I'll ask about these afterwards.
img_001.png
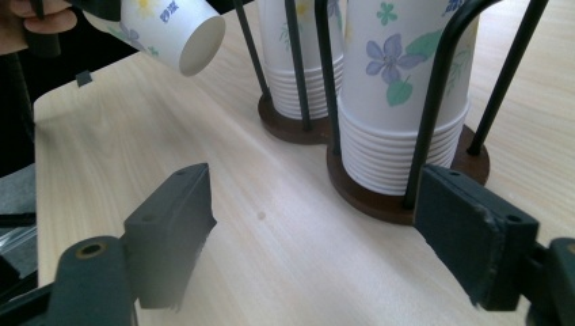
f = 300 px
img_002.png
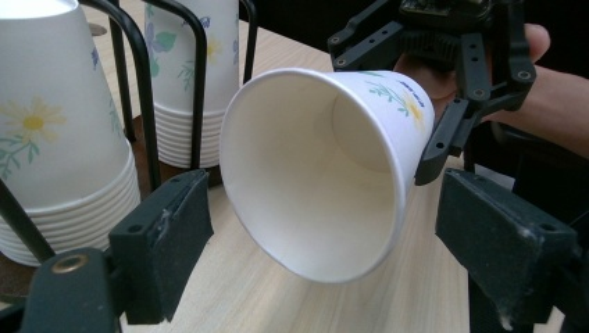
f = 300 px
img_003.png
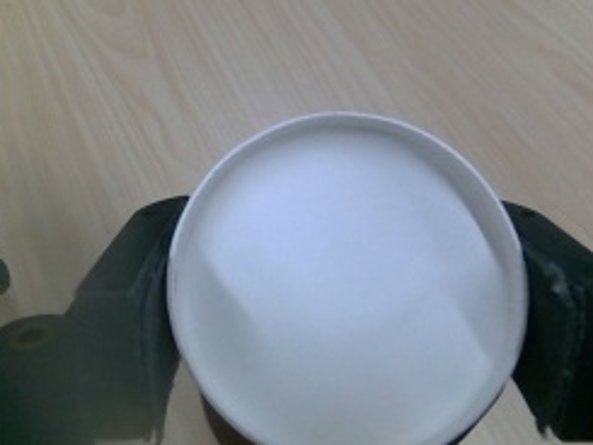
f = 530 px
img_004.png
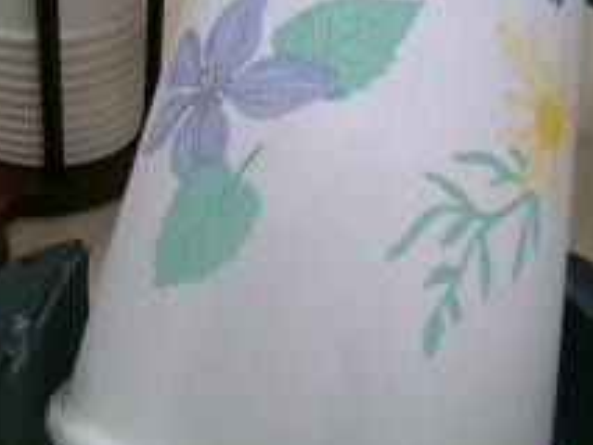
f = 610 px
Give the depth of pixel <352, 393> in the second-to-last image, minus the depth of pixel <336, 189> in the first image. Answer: -5.1 inches
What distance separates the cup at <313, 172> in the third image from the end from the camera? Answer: 5.6 inches
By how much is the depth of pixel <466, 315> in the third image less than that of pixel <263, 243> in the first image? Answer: 4.4 inches
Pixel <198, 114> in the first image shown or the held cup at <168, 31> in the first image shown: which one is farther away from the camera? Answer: Pixel <198, 114> in the first image shown
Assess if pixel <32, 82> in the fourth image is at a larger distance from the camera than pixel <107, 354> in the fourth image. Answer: Yep
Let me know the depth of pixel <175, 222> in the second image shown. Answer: 2.8 inches
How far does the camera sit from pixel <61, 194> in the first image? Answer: 10.5 inches
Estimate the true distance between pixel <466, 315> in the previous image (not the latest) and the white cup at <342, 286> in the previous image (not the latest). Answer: 0.8 inches
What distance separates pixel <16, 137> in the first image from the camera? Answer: 44.6 inches
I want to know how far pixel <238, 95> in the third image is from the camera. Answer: 12.8 inches
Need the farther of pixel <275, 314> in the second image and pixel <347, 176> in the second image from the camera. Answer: Pixel <275, 314> in the second image
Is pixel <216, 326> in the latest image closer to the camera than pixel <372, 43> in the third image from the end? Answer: Yep
